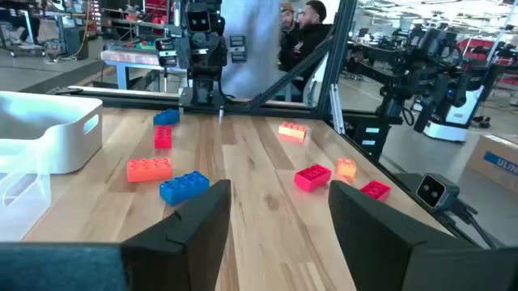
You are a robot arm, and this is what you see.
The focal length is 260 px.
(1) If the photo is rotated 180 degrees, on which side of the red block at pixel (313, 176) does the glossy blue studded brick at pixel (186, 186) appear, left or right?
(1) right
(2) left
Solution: (1) right
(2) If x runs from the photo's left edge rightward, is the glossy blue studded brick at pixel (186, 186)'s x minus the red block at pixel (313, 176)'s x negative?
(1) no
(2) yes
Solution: (2) yes
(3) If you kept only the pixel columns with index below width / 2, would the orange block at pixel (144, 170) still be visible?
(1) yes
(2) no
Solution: (1) yes
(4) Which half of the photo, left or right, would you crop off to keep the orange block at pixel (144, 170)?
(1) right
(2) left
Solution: (1) right
